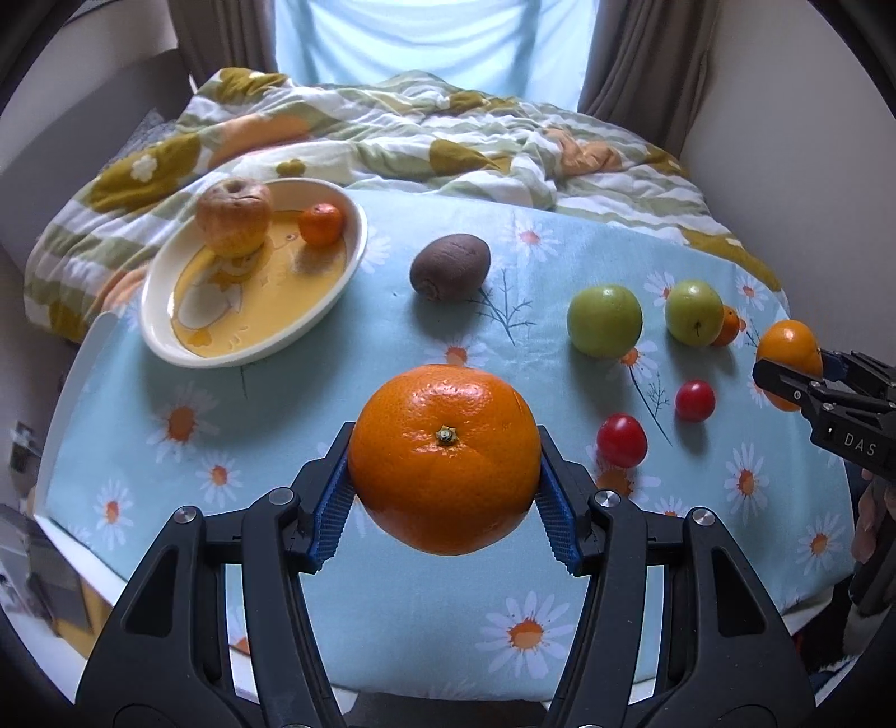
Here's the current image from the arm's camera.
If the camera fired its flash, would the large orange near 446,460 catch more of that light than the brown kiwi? yes
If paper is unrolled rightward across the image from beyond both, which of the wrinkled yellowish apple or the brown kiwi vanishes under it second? the brown kiwi
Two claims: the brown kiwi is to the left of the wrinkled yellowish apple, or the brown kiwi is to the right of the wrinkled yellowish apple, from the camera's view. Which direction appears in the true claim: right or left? right
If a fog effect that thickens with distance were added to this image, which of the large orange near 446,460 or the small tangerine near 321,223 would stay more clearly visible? the large orange
